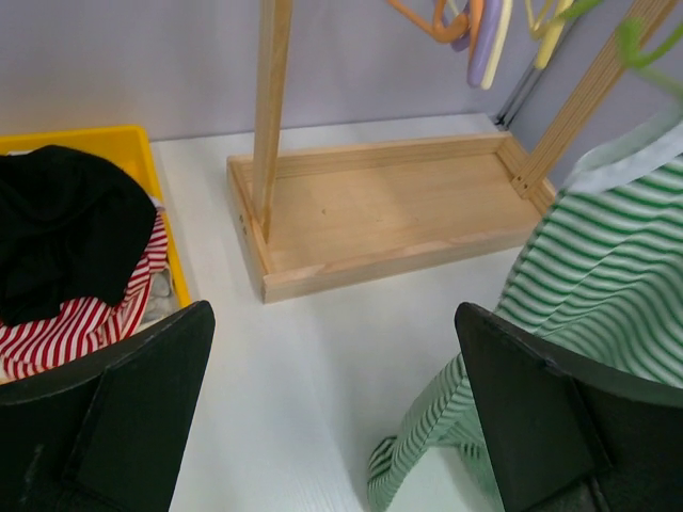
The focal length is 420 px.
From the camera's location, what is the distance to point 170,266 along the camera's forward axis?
506mm

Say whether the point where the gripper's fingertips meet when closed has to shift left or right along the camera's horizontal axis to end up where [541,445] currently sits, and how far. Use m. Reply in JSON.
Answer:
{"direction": "right", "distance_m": 0.045}

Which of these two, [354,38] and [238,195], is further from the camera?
[354,38]

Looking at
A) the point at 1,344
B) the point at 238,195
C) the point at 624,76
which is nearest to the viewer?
the point at 1,344

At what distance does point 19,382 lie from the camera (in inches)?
2.87

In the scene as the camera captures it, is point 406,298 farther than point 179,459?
Yes

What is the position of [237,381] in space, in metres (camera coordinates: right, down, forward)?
(-0.129, 0.148, 0.506)

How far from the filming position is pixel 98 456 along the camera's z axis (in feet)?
0.26

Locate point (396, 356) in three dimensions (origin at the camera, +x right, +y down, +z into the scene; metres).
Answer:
(0.073, 0.133, 0.569)

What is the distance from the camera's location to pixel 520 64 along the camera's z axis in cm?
87.5

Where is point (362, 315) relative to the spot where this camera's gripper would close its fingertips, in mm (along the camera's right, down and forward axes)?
(29, 59, 445)

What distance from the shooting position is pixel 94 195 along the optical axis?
0.41 m

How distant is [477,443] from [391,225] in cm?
35.4

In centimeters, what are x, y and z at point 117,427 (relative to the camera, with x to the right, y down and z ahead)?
(-4.6, 3.4, 8.5)

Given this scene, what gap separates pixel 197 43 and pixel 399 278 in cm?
45.0

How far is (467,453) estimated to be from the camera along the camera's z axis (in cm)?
49.0

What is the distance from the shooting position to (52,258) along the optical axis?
386mm

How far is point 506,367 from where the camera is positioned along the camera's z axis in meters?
0.11

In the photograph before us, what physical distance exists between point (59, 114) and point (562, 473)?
2.391 ft

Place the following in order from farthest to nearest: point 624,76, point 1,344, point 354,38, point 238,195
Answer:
point 624,76, point 354,38, point 238,195, point 1,344

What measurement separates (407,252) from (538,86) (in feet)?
1.89

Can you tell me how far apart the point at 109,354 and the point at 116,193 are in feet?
1.33

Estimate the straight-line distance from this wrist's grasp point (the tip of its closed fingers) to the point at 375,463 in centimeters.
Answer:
37.5

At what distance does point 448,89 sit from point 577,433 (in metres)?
0.89

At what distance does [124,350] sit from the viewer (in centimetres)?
9.6

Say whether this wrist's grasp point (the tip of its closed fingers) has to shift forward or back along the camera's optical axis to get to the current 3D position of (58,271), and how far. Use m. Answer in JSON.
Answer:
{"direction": "forward", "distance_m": 0.238}

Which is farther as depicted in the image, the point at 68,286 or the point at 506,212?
the point at 506,212
